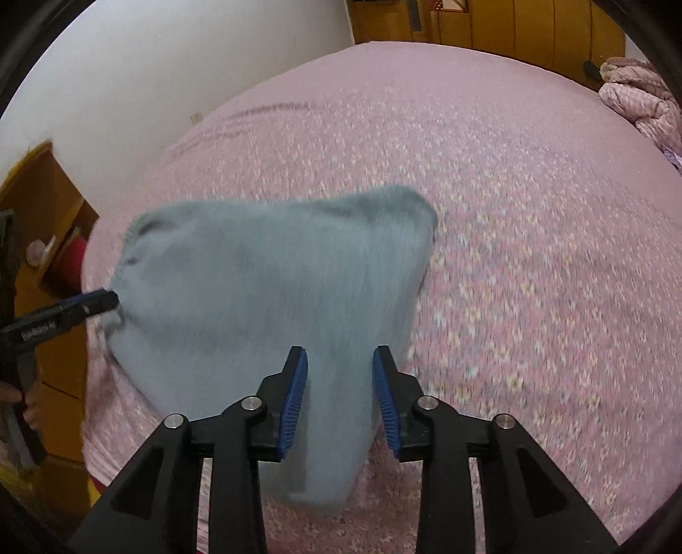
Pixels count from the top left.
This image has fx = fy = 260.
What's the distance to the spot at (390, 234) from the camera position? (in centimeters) I'd estimate 16.7 cm.
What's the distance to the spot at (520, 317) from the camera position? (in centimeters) I'd estimate 13.6 cm.
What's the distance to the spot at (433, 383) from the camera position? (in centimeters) I'd estimate 13.0 cm.
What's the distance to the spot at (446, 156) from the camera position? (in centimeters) I'd estimate 22.3 cm.
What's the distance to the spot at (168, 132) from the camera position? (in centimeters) I'd estimate 101.3 cm.
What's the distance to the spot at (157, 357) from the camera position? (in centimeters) I'd estimate 15.7 cm.
